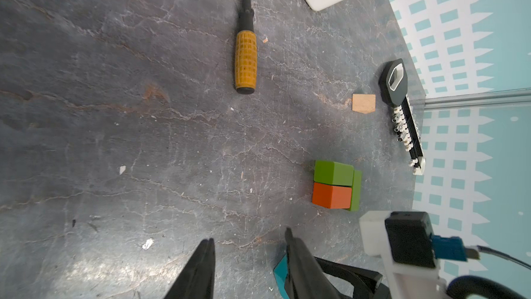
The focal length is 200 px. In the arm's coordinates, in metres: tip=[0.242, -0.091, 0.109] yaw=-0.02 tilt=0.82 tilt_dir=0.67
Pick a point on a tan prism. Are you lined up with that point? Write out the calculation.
Tan prism: pixel (363, 102)
Where the gripper would land, going straight down: (175, 204)
Offset right in the picture: about 0.332 m
Offset up in the picture: about 0.119 m
Picture right, in the arm's axes = (cos(yaw), sin(yaw)) = (cos(-0.02), sin(-0.02)) = (1.000, -0.020)
Picture up, in the arm's axes = (-sin(yaw), cos(yaw)) = (0.020, 1.000)
Move = offset right * picture right + offset up * picture up = 0.332 * (1.000, -0.020) + 0.119 * (0.020, 1.000) = (0.334, 0.112) m
Goal = tip + move = (0.242, -0.091) + (0.334, 0.112) = (0.576, 0.021) m
Distance to move = sqrt(0.334^2 + 0.112^2) = 0.352 m
Lined up (within 0.02 m)? 0.352 >= 0.02, so no
